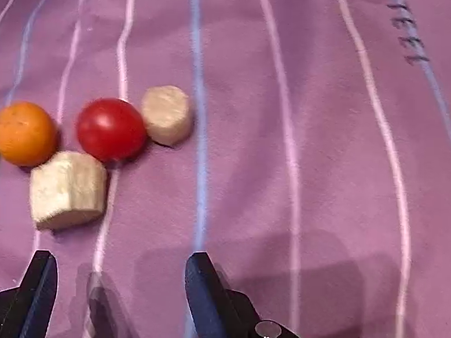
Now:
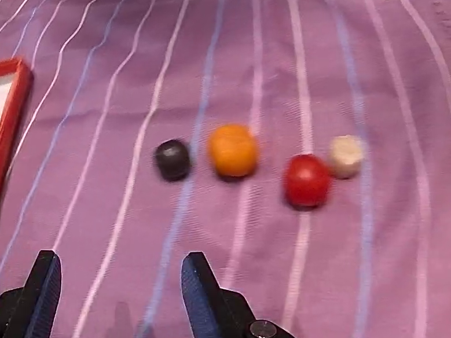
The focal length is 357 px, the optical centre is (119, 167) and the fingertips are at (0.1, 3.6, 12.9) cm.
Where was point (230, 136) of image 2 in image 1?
[10, 117]
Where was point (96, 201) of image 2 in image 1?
out of view
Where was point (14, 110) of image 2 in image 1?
out of view
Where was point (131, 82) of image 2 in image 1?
out of view
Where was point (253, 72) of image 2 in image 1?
[74, 28]
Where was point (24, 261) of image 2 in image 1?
out of view
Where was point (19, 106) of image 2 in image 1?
out of view
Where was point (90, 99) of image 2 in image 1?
out of view
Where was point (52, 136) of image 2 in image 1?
out of view
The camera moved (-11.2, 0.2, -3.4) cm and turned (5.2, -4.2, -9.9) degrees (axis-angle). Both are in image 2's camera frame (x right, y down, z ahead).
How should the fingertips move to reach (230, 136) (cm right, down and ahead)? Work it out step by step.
Same point in image 1: (10, 117)
Lens distortion: small
With the camera's turn undone = (10, 117) rotated by (-5.2, 4.2, 9.9) degrees = (46, 135)
Disparity in x = 46 − 230 = -184 px
Pixels from centre = 46 − 119 = -73 px
Depth = (focal length × move right − pixels from centre × move ahead) / disparity = (357 × (-11.2) − (-73) × (-3.4)) / (-184) = (-3998.4 − 248.2) / (-184) = -4246.6 / (-184) = 23.1 cm
Right of the camera ≈ 7.5 cm
Down from the camera ≈ -2.1 cm
From the fingertips = (right, down, depth) − fingertips = (7.5, -2.1, 23.1) − (0.1, 3.6, 12.9) = (7.4, -5.7, 10.2) cm
Between the fingers? no
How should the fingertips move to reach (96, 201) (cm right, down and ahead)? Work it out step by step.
Same point in image 1: out of view, so can't triangulate
Depth ≈ 26.9 cm
Right of the camera = (x − centre x) × depth / focal length = (96 − 119) × 26.9 / 357 = -1.7 cm
Down from the camera = (y − centre y) × depth / focal length = (201 − 167) × 26.9 / 357 = 2.6 cm
From the fingertips = (right, down, depth) − fingertips = (-1.7, 2.6, 26.9) − (0.1, 3.6, 12.9) = (-1.8, -1.0, 14.0) cm
Between the fingers? no
